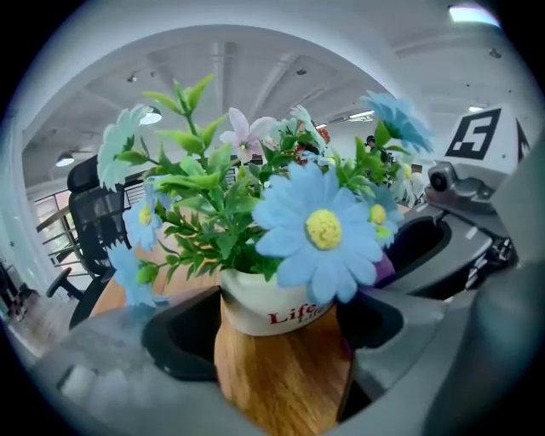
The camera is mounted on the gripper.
the spot at pixel x=216, y=110 depth: 3.97 metres.
distance from camera to the spot at pixel x=312, y=115: 4.33 metres.
range the spot at pixel x=216, y=110 to the spot at pixel x=312, y=115: 3.88 metres.
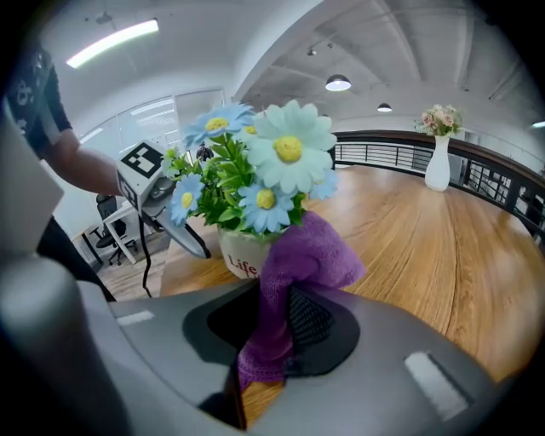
the spot at pixel x=189, y=288 depth: 0.15 metres.
distance from camera to the purple cloth seen at x=311, y=255: 0.10 metres.
range the spot at pixel x=189, y=288 to the purple cloth seen at x=311, y=255: 0.18 metres.
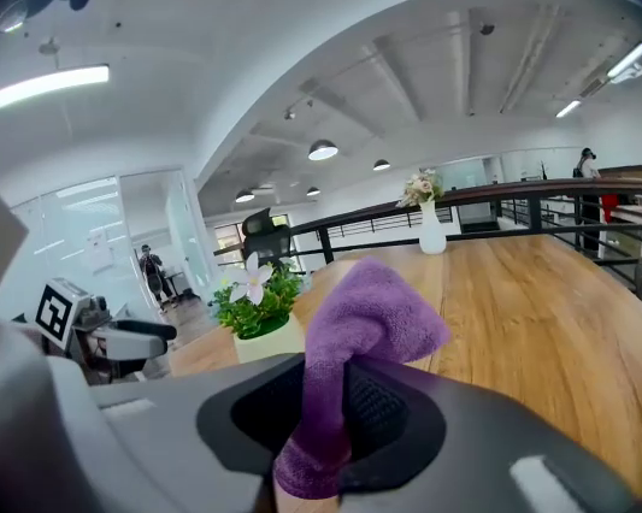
the spot at pixel x=333, y=384 depth: 0.08 metres.
distance from camera to the cloth seen at x=352, y=346: 0.09 metres.
range the potted plant seen at x=258, y=311 to the cloth seen at x=352, y=346: 0.22 metres.
